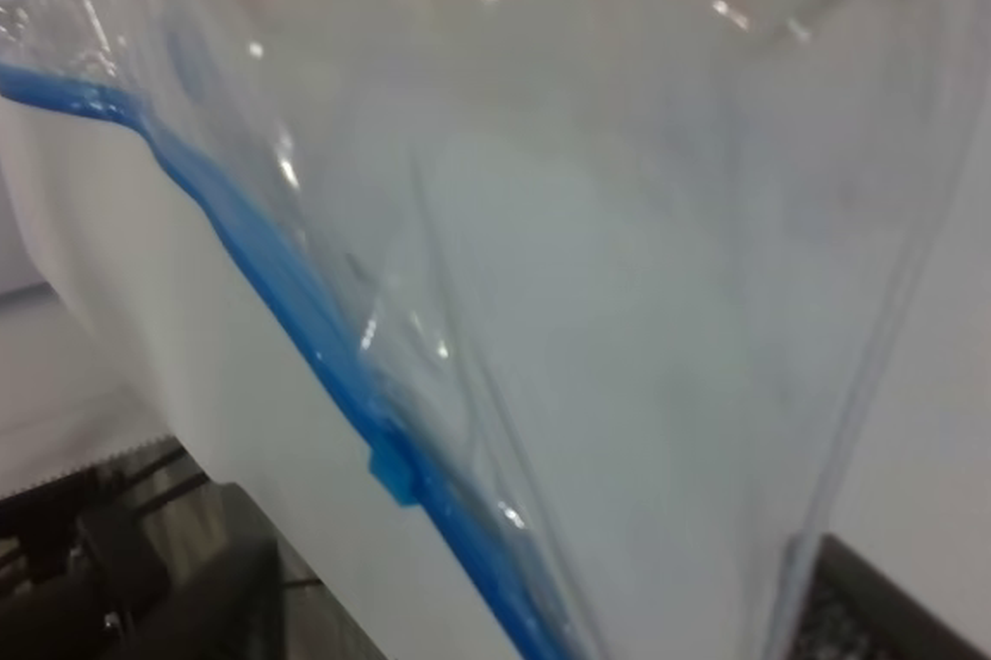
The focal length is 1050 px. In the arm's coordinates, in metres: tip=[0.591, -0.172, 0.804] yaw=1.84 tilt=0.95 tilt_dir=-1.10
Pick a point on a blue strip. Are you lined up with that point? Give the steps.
Blue strip: at (181, 164)
Where the gripper would land if lowered straight down: (912, 381)
Offset right in the image ≈ -0.310 m
Offset up in the image ≈ -0.073 m (as if seen from straight overhead; perspective puts the point's pixel above the landing spot)
Image right, in the arm's axes = (cos(yaw), sin(yaw)) = (cos(1.84), sin(1.84)) = (-0.266, 0.964)
Image up, in the arm's axes = (-sin(yaw), cos(yaw)) = (-0.964, -0.266)
Move = offset right · image right + offset up · image up = -0.310 · (-0.266, 0.964) + (-0.073) · (-0.964, -0.266) = (0.153, -0.279) m
Goal = tip + move = (0.591, -0.172) + (0.153, -0.279) = (0.744, -0.451) m
Length of the move = √(0.153² + (-0.279)²) = 0.318 m
Lined up (within 0.02 m)? 0.318 ≥ 0.02, so no
